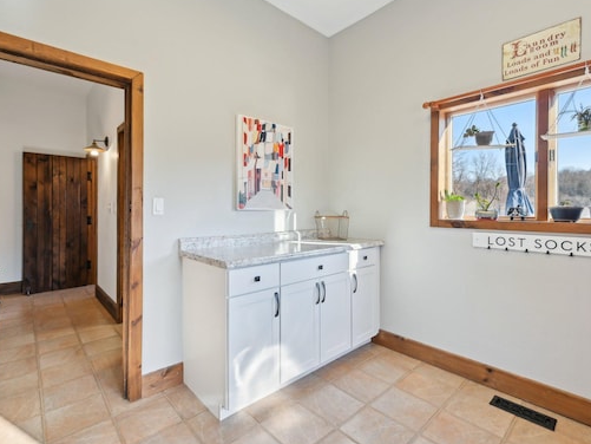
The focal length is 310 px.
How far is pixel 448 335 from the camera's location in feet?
8.02

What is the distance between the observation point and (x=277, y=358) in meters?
1.94

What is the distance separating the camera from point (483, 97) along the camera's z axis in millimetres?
2232

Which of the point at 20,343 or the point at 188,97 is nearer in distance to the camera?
the point at 188,97

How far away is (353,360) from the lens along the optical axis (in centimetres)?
255

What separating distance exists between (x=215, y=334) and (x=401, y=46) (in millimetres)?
2656

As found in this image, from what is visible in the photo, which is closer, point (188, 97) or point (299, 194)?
point (188, 97)

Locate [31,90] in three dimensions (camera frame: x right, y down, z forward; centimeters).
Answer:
(-363, -180, 392)

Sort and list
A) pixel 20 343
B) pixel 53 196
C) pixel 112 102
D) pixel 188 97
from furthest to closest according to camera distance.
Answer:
pixel 53 196 → pixel 112 102 → pixel 20 343 → pixel 188 97

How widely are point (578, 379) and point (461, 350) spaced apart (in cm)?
61

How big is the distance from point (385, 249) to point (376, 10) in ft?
6.95

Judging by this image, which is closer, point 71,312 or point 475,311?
point 475,311

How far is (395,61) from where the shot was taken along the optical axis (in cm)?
268

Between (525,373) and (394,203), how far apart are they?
1.41m

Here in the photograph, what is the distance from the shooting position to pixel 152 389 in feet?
6.51

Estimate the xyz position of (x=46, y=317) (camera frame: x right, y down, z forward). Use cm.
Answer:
(-273, 104, 321)

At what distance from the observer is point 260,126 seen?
255 cm

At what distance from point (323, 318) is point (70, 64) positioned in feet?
7.31

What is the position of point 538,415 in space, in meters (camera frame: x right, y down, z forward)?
(1.42, 1.13, 1.98)

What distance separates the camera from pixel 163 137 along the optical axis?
78.7 inches

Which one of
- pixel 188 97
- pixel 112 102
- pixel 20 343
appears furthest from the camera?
pixel 112 102

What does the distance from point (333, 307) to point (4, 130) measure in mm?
4720

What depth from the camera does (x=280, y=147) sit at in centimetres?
274
